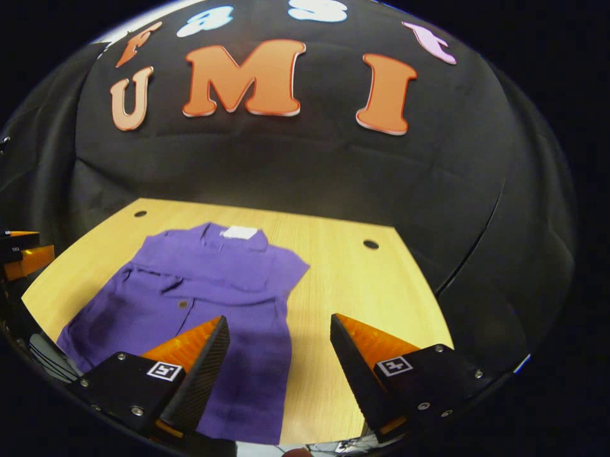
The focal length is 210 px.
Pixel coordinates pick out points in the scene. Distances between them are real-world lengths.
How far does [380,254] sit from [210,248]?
487 mm

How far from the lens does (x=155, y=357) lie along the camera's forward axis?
0.07m

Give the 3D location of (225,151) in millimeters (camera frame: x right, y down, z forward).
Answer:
(-236, -275, 562)

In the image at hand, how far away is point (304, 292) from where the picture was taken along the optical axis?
1.343 feet

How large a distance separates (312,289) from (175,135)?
26.12 inches

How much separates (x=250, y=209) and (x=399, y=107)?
0.64m

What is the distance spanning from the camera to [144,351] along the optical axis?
0.18m

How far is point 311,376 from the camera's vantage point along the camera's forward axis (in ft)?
0.77

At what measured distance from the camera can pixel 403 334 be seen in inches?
12.85

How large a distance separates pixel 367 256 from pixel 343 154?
34.1 cm

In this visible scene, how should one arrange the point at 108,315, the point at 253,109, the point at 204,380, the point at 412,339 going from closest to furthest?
the point at 204,380 < the point at 108,315 < the point at 412,339 < the point at 253,109

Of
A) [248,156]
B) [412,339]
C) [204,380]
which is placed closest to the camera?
[204,380]

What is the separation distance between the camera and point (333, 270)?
1.623 ft

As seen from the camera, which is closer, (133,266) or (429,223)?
(133,266)

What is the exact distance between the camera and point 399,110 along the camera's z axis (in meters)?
0.44

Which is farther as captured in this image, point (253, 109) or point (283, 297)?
point (253, 109)

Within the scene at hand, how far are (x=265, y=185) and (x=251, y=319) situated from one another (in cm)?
48.2

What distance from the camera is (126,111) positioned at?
403 mm

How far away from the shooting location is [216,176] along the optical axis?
0.63 metres

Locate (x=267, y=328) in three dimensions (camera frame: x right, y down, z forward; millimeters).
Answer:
(-56, 190, 302)

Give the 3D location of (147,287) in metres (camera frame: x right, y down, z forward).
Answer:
(-0.310, 0.134, 0.304)

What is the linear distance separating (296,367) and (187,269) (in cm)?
30.9

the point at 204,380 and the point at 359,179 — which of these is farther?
the point at 359,179
